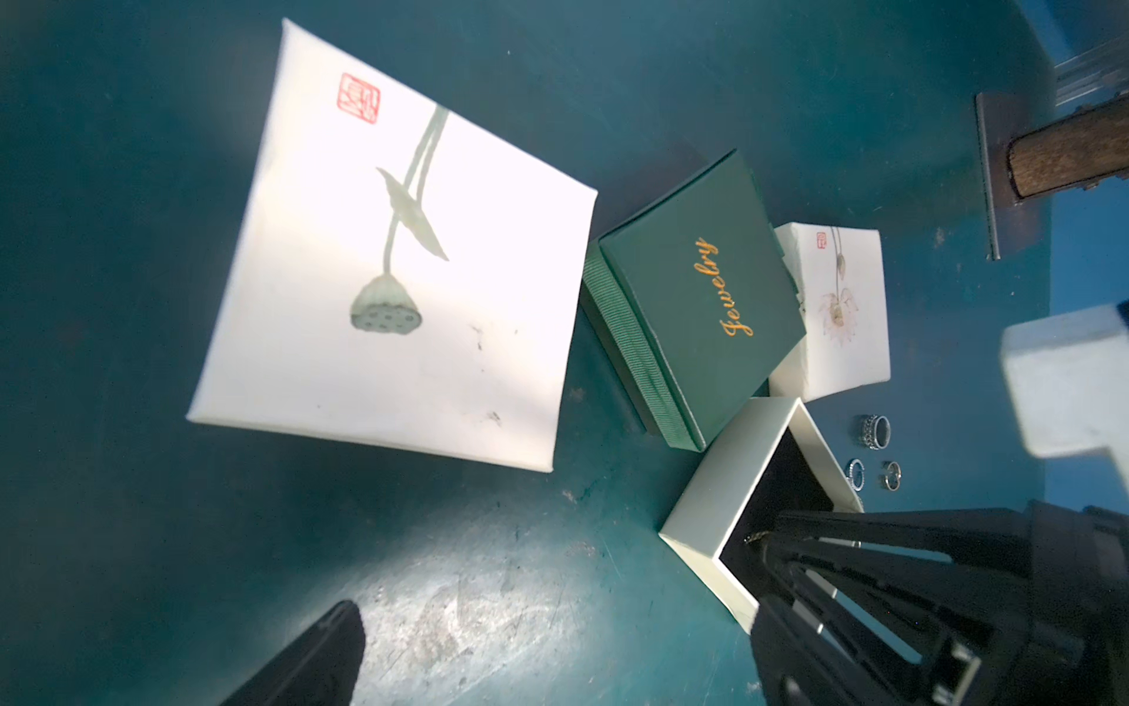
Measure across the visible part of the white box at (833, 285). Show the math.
True span ≈ 8.5 cm
Endpoints: (829, 394), (836, 227)
Apparent span = √((836 − 829)² + (394 − 227)²) = 167 px
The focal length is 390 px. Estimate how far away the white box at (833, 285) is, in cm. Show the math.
Distance from the camera = focal length × true span / apparent span = 390 × 8.5 / 167 = 19.9 cm
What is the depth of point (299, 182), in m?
0.09
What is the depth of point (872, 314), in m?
0.23
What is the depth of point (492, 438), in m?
0.11
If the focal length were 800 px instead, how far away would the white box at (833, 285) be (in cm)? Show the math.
Distance from the camera = focal length × true span / apparent span = 800 × 8.5 / 167 = 40.7 cm
